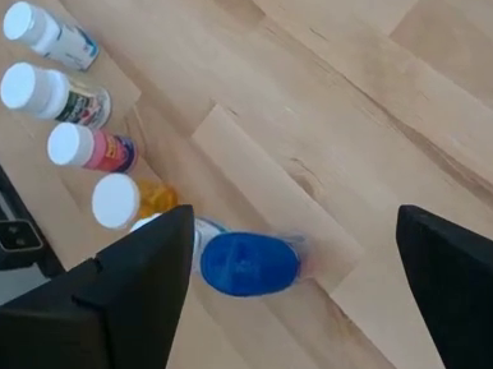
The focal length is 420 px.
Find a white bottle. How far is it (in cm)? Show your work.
Pixel: (58, 40)
Edge pixels: (41, 55), (58, 21)
Apparent span = √((58 - 41)² + (55 - 21)²) = 38 px
Actual span ≈ 3.9 cm
Depth = focal length · actual span / apparent span = 420 · 3.9 / 38 = 43.1 cm
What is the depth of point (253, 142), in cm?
37.1
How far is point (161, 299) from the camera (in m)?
0.080
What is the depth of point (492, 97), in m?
0.302
